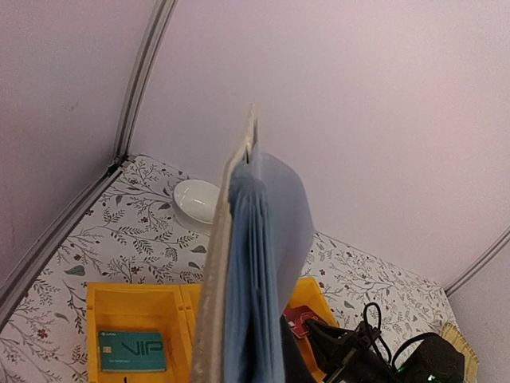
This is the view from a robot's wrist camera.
**Question:** Forward gap along the gripper's axis between gripper tips and the yellow three-compartment bin at (165,309)? A rough figure will do.
**Answer:** 17cm

**Question:** Tell me whether the red card at (296,315) sits left of the fingers.
**Answer:** No

**Question:** How big is the sideways gap from the hand to the yellow three-compartment bin at (165,309), and which way? A rough figure will do.
**Answer:** Left 12cm

**Question:** Estimate how much forward motion is left before the fingertips come level with the red card at (296,315). A rough figure will do.
**Answer:** 20cm

